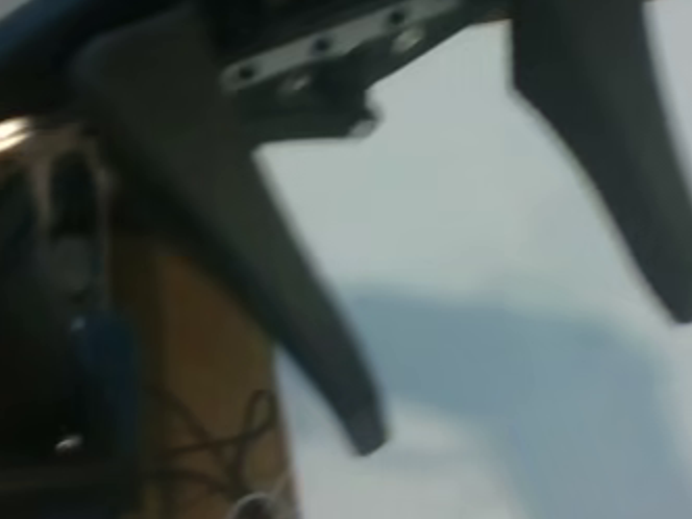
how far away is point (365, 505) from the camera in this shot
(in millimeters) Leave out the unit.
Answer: 508
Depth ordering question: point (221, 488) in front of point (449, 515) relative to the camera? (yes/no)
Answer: no
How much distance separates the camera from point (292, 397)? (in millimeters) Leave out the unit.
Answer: 558
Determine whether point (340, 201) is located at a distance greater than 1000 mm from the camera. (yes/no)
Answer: no
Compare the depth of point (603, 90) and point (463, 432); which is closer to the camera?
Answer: point (603, 90)
